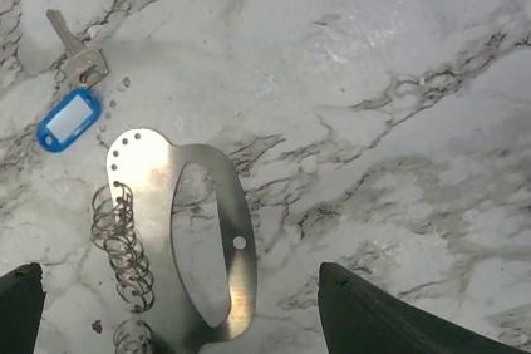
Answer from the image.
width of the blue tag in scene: 0.9 inches
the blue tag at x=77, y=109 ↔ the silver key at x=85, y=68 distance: 1.0 inches
